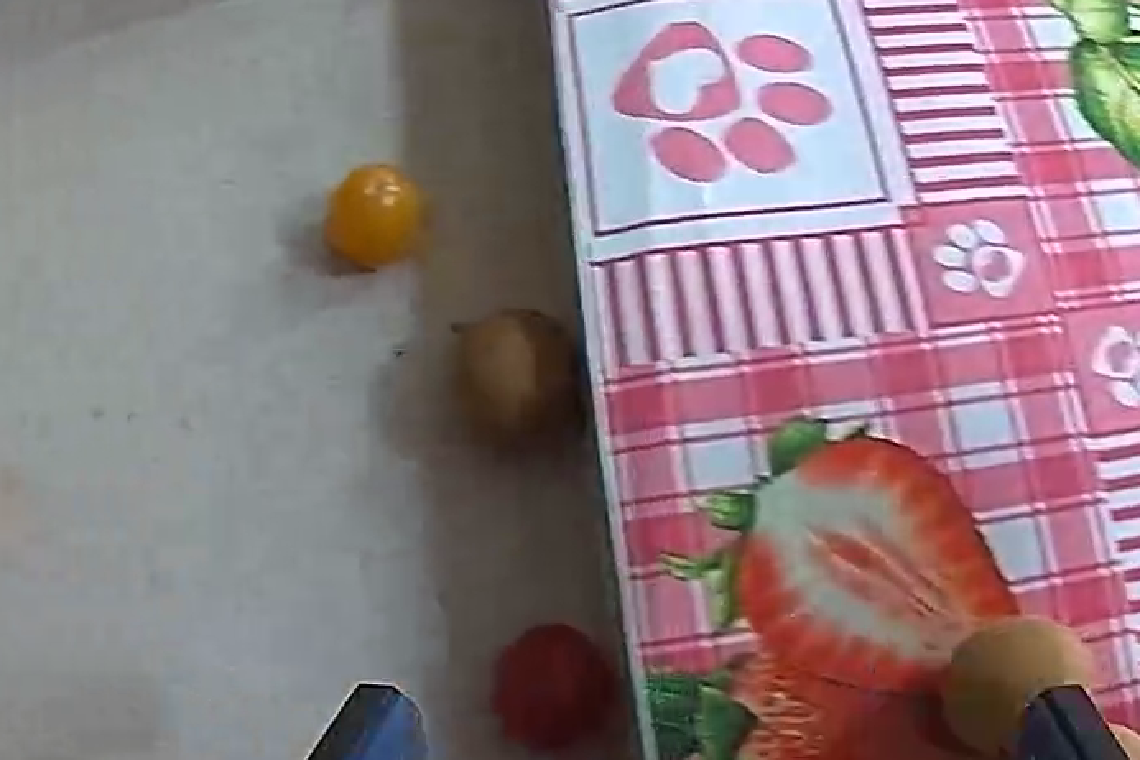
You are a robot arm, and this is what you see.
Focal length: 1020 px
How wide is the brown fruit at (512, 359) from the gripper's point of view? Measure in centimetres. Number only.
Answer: 2.2
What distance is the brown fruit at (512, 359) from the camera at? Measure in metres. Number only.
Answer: 0.172
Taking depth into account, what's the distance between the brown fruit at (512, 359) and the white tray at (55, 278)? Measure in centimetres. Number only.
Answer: 12.4
